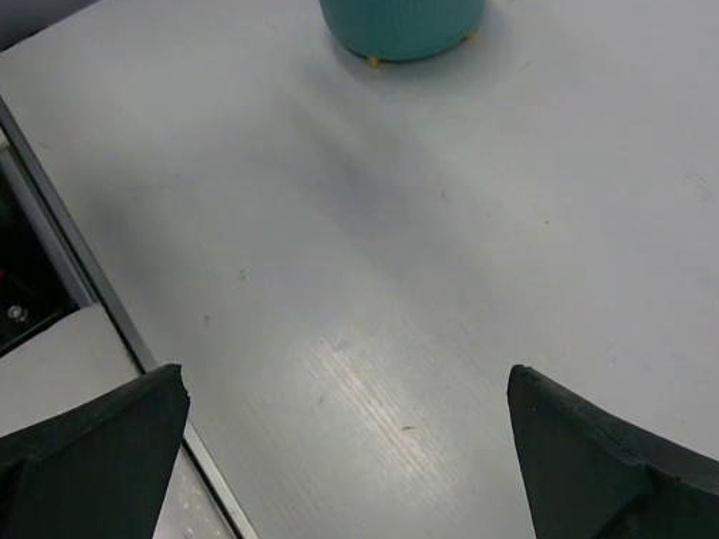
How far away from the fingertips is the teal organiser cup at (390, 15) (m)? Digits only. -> 0.372
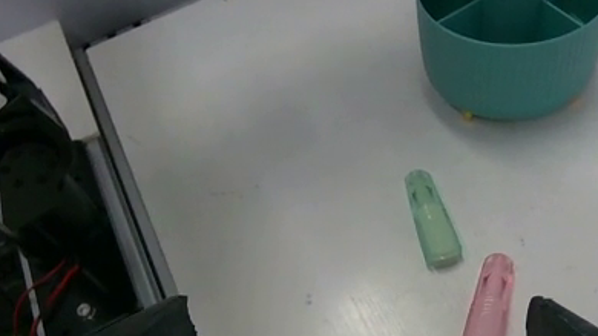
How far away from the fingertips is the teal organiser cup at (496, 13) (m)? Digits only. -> 0.359
